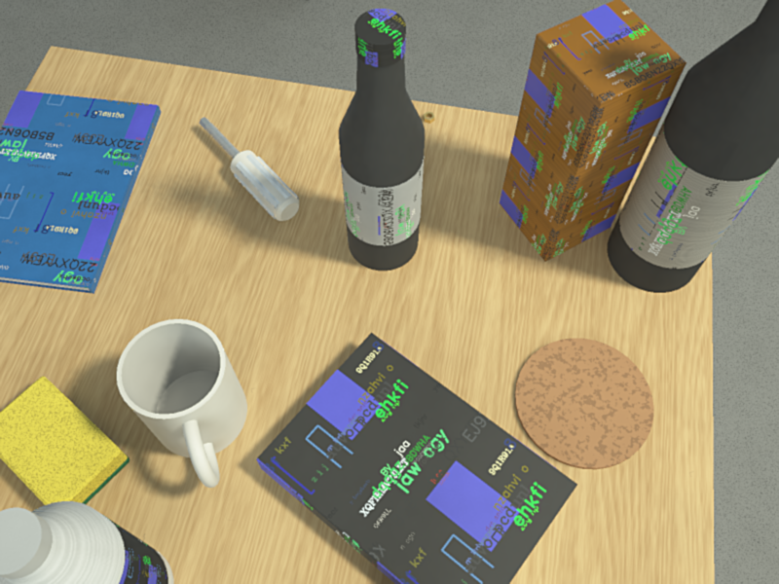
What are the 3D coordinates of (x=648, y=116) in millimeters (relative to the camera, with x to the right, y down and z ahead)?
(176, -119, 511)

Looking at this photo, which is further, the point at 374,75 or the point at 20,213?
the point at 20,213

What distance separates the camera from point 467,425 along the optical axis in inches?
21.10

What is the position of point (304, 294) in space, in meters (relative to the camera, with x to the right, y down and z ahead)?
(-0.070, 0.002, 0.615)

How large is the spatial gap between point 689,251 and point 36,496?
1.663ft

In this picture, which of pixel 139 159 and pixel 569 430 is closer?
pixel 569 430

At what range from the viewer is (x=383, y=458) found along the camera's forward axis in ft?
1.72

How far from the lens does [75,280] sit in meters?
0.61

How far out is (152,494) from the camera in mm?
537

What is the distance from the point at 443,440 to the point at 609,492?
0.12 meters

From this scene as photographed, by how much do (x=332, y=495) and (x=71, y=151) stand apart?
39.6 cm

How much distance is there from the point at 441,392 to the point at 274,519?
0.15m

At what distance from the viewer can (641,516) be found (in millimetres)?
530

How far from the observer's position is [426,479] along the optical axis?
518 millimetres

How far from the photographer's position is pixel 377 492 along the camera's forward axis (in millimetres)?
513

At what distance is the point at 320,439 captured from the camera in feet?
1.74

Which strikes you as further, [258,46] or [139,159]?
[258,46]
